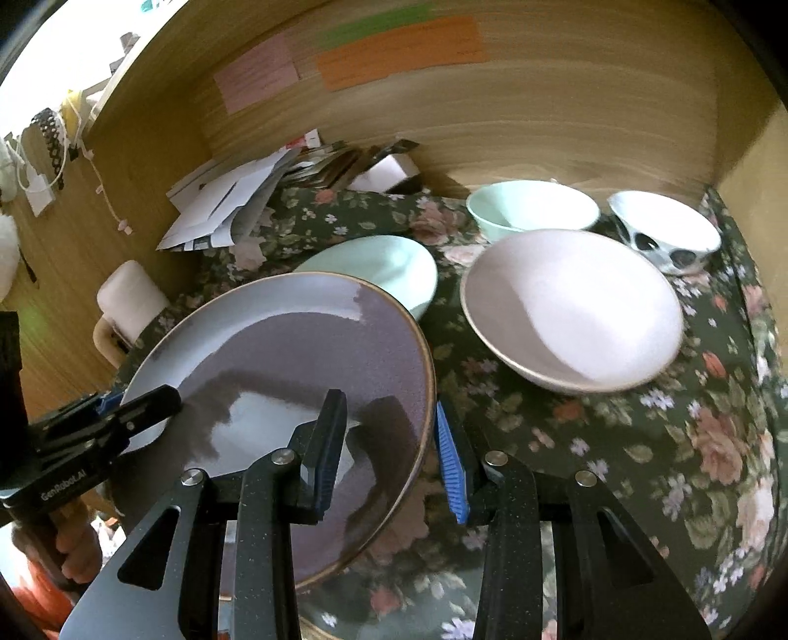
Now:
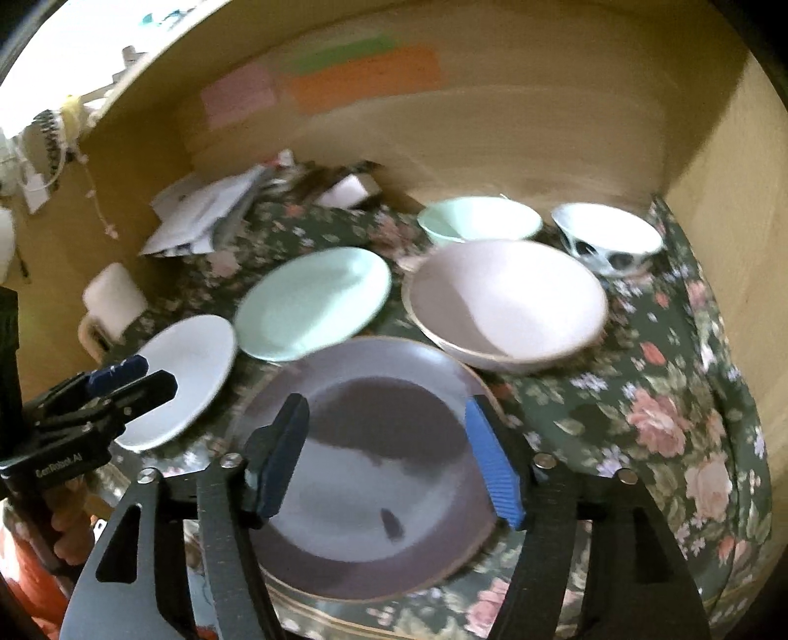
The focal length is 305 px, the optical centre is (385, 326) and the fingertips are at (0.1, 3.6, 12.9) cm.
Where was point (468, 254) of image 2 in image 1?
[527, 247]
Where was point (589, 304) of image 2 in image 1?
[662, 312]
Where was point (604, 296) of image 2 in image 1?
[678, 303]
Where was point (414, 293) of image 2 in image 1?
[469, 291]
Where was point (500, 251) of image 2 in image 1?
[562, 245]
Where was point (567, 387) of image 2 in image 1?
[635, 406]
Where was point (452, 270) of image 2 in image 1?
[510, 265]
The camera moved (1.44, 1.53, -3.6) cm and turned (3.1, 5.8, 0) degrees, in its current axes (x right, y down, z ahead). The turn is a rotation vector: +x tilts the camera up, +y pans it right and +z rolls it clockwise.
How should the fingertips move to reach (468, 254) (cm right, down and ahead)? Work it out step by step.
Match in image 1: (527, 247)
Lens distortion: too large to triangulate
Estimated depth ≈ 27.2 cm
Right of the camera ≈ 7.7 cm
Down from the camera ≈ -6.7 cm
From the fingertips = (right, down, depth) − fingertips = (7.7, -6.7, 27.2) − (0.1, 3.6, 12.9) = (7.6, -10.3, 14.3) cm
Would the fingertips close on that exact spot? no
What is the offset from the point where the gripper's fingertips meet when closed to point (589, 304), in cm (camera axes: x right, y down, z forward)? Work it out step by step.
Match in image 1: (662, 312)
Lens distortion: significant, but it mostly cancels in the depth
With the camera's turn undone = (662, 312) rotated by (-3.1, -5.8, 0) degrees = (610, 329)
Disparity in y = 329 − 304 = 25 px
Pixels from centre = 329 − 326 = 3 px
Depth = (focal length × move down − pixels from centre × move ahead) / disparity = (305 × 1.53 − 3 × (-3.6)) / 25 = (466.65 − (-10.8)) / 25 = 477.45 / 25 = 19.1 cm
Right of the camera ≈ 15.3 cm
Down from the camera ≈ -1.6 cm
From the fingertips = (right, down, depth) − fingertips = (15.3, -1.6, 19.1) − (0.1, 3.6, 12.9) = (15.2, -5.2, 6.2) cm
Would the fingertips close on that exact spot? no
